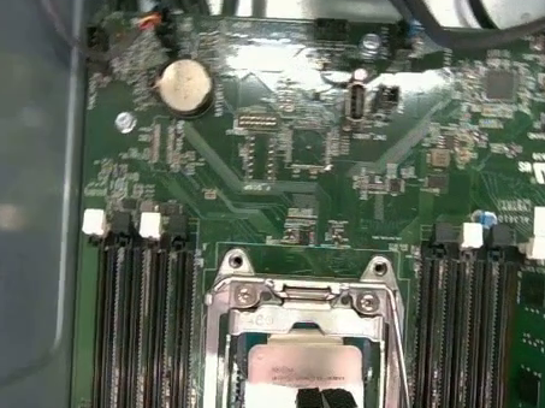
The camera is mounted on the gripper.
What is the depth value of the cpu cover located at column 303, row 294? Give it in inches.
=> 7.0
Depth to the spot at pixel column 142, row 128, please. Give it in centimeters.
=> 19.1
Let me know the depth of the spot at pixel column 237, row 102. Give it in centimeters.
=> 19.0
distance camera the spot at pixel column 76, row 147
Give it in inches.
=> 7.4
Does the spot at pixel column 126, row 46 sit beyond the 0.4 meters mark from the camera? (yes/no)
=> No.
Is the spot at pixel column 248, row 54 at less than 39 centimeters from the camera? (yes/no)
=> Yes.
